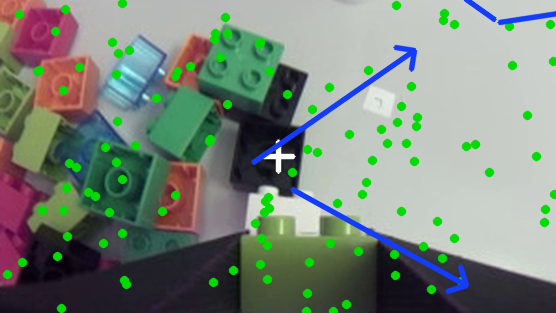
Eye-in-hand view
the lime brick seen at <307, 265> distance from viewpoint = 3.6 in
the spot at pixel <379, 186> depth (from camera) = 8.5 in
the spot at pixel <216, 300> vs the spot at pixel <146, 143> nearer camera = the spot at pixel <216, 300>
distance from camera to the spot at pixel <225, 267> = 3.2 in
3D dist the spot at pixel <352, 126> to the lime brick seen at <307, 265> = 5.7 in
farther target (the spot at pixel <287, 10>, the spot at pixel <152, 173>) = the spot at pixel <287, 10>
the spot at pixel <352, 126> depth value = 8.9 in
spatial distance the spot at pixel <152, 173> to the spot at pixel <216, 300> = 4.2 in
